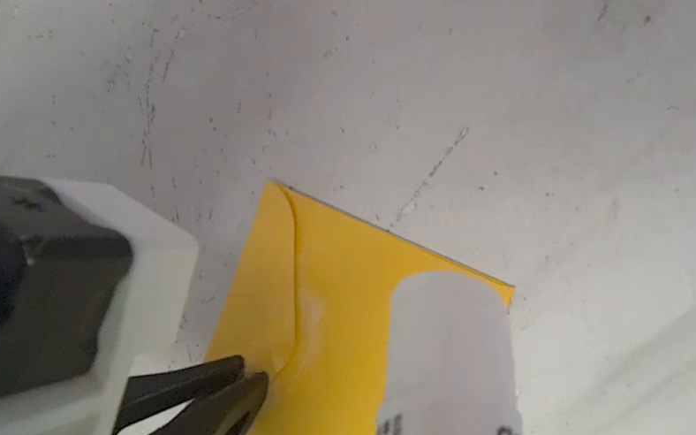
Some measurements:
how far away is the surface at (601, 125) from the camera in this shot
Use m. 0.197 m
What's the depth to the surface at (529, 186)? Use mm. 208 mm
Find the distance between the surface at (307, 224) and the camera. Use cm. 25.0 cm
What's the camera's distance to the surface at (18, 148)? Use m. 0.324 m
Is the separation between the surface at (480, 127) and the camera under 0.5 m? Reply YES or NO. YES
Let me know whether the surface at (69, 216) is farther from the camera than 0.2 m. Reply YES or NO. NO
